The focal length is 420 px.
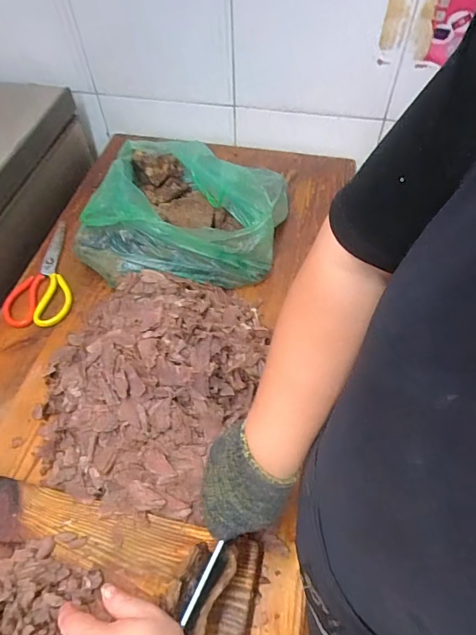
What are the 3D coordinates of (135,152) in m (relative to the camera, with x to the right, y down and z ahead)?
(-0.217, -0.349, 0.895)

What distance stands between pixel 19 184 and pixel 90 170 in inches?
8.16

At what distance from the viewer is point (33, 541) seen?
1.690ft

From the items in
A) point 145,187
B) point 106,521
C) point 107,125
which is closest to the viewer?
point 106,521

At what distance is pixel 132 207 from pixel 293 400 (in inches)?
19.30

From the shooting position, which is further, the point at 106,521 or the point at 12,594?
the point at 106,521

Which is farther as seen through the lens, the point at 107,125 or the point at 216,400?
the point at 107,125

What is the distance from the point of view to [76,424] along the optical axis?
0.59 meters

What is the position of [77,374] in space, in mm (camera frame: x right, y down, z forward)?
(-237, 85, 626)

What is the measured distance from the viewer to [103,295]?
0.76m

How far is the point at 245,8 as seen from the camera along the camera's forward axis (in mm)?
745

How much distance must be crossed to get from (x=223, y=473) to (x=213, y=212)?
0.51m

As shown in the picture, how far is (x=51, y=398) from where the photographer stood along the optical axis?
2.070 ft

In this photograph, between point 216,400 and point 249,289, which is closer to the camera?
point 216,400

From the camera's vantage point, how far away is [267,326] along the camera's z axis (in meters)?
0.70

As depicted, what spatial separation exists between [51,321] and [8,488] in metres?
0.28

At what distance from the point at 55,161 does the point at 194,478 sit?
2.363 feet

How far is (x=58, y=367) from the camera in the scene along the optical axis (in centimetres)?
66.4

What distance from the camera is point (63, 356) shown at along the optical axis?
687 millimetres

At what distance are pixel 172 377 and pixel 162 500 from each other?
151mm

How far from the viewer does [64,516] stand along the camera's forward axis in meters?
0.53

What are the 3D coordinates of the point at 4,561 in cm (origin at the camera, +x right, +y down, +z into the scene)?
(-27.5, 28.8, 49.8)

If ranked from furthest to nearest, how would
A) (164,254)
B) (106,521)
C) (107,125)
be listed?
(107,125), (164,254), (106,521)
